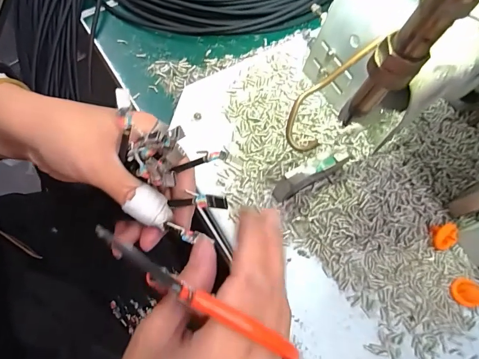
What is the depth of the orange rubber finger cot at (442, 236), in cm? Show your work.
Opposite edges: (429, 235), (458, 235)
Real size ~ 2.1 cm
Size in the image = 458 - 429 = 29 px
Focal length ~ 360 px
Depth = focal length * real size / size in the image = 360 * 2.1 / 29 = 26.1 cm
